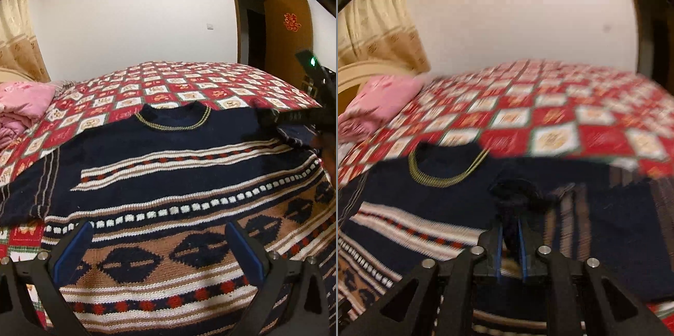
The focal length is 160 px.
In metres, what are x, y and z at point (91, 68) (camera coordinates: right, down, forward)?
(-0.834, -1.146, 1.369)

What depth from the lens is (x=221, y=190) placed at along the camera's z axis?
191mm

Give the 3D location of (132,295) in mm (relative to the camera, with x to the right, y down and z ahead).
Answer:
(-30, 115, 106)

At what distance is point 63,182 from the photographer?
0.21 metres

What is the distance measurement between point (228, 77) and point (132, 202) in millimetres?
722

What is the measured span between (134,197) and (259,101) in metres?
0.46

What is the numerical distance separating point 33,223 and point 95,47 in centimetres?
185.3

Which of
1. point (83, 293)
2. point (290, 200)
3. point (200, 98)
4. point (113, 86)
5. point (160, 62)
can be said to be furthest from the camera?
point (160, 62)

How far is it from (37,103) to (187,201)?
743mm

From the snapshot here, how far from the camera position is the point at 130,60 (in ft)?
4.91

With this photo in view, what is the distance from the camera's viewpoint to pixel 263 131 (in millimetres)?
273

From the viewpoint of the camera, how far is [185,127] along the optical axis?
288 millimetres

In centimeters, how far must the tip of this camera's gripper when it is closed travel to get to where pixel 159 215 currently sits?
4.1

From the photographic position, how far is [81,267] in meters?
0.12

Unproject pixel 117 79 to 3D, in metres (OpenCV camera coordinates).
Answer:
(-0.262, -0.479, 0.730)

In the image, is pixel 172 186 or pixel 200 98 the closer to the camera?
pixel 172 186

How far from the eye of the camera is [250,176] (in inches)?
8.01

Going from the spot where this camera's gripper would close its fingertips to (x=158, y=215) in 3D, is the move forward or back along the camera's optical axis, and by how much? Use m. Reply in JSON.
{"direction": "forward", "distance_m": 0.040}

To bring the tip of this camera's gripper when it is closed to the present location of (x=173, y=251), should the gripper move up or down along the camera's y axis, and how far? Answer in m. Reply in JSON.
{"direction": "down", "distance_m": 0.039}

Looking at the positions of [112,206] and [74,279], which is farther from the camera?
[112,206]

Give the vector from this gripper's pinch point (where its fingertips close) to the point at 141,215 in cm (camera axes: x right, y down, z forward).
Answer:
(-2.1, 1.1, 4.0)

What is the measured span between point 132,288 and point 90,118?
1.340ft

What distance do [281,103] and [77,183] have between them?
620mm

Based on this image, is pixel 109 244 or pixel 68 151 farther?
pixel 68 151

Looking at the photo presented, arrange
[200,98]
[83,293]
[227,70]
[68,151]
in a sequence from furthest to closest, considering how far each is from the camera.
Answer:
[227,70] → [200,98] → [68,151] → [83,293]

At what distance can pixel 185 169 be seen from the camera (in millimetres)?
216

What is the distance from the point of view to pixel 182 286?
0.11 meters
